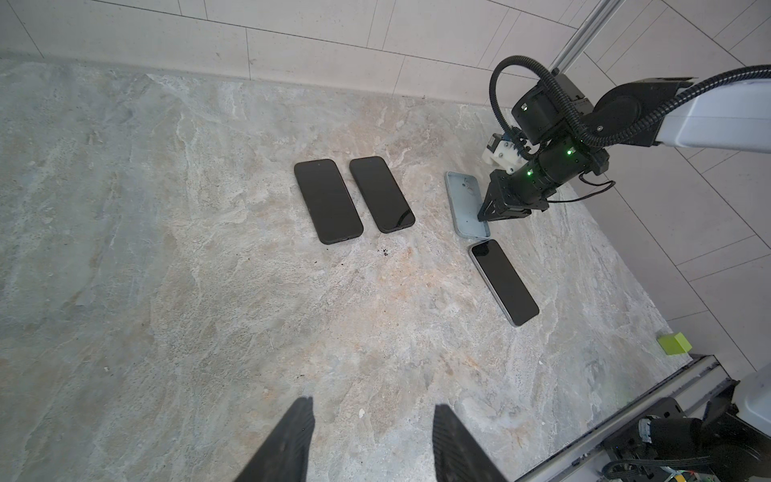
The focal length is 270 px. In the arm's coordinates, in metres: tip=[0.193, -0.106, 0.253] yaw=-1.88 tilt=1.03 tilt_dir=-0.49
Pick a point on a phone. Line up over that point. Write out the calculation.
Phone: at (381, 193)
Where the gripper would land: (304, 425)
Offset right in the picture ≈ 0.094 m
Offset up in the picture ≈ 0.333 m
Picture right, in the arm's axes = (cos(yaw), sin(yaw)) = (cos(-1.88), sin(-1.88)) = (-0.304, -0.953)
Picture up, in the arm's axes = (-sin(yaw), cos(yaw)) = (0.953, -0.304)
Move = offset right × picture right + offset up × picture up = 0.094 × (-0.304, -0.953) + 0.333 × (0.953, -0.304) = (0.289, -0.191) m
Goal = tip + move = (0.193, -0.106) + (0.289, -0.191) = (0.482, -0.297) m
Length of the move = √(0.289² + (-0.191)²) = 0.346 m
Already lined up (within 0.02 m)? 0.346 ≥ 0.02, so no
